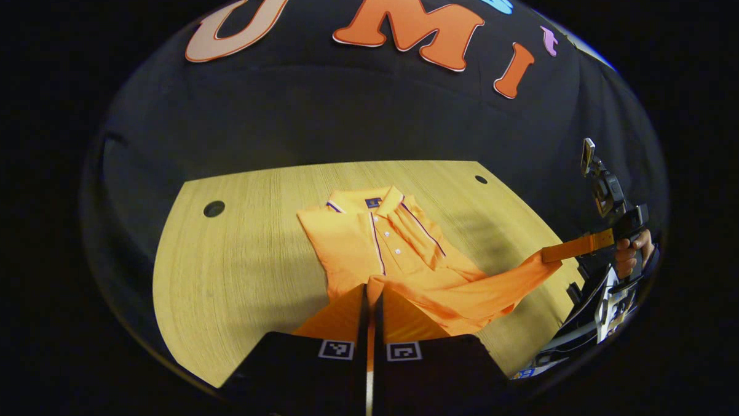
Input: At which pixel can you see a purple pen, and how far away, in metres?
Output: no purple pen visible
